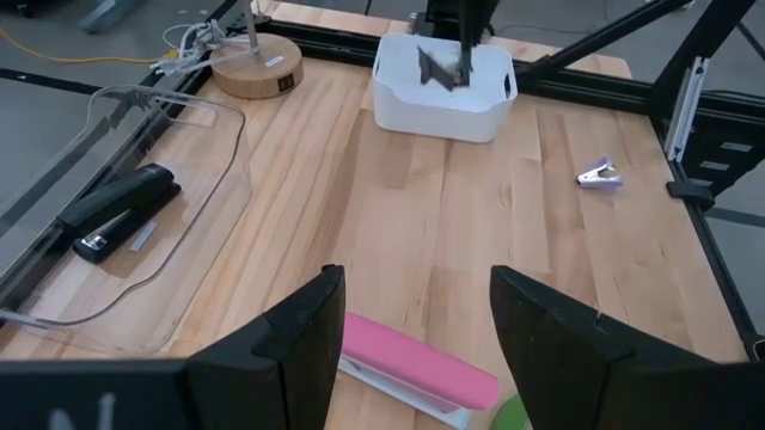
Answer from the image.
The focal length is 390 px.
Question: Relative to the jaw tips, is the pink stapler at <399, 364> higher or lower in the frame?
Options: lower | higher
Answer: lower

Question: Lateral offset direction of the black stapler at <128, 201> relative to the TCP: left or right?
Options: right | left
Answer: left

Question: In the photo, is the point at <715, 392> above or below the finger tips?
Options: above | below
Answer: below

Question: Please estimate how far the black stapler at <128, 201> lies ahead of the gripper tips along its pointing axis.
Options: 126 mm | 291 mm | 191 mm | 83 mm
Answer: 291 mm

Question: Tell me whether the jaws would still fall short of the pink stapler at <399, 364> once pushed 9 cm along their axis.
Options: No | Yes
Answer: Yes

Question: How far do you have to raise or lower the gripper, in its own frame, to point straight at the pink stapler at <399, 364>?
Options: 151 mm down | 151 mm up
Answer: 151 mm down

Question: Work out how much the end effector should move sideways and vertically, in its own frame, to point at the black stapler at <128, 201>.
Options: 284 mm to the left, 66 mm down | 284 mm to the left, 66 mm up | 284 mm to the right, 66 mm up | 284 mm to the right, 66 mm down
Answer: 284 mm to the left, 66 mm down

